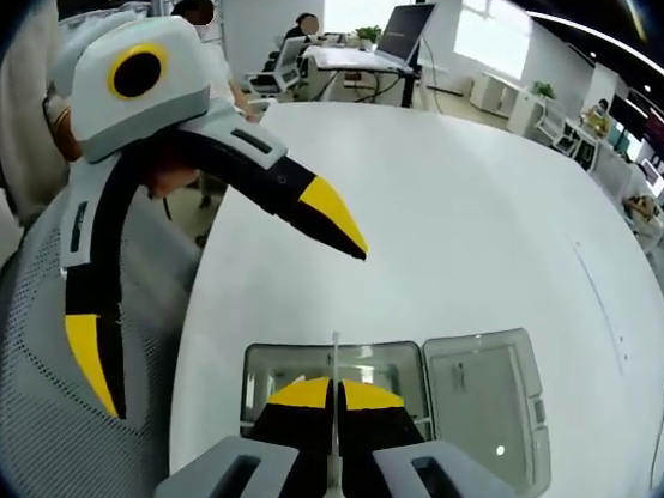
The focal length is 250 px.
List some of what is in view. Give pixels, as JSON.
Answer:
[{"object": "clear divider", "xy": [336, 347]}]

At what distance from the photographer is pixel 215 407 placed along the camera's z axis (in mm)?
158

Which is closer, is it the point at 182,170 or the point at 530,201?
the point at 182,170

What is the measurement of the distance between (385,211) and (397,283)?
105 millimetres

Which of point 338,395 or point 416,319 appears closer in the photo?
point 338,395

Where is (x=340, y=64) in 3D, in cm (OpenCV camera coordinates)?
(2.2, -51.3, 56.3)

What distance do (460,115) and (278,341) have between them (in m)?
3.772

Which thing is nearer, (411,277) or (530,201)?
(411,277)

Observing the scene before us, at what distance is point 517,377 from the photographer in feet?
0.494

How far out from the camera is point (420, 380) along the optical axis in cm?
14.9

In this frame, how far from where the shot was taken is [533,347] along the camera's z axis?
0.190m

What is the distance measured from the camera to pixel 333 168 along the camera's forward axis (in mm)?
369

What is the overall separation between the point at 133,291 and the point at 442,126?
0.680 meters

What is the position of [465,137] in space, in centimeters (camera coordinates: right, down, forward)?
(32.1, -27.9, 51.3)

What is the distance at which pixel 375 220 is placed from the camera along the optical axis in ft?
0.974

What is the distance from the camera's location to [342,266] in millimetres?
252

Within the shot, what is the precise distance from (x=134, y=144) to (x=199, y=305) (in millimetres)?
167

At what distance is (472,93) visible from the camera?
129.82 inches
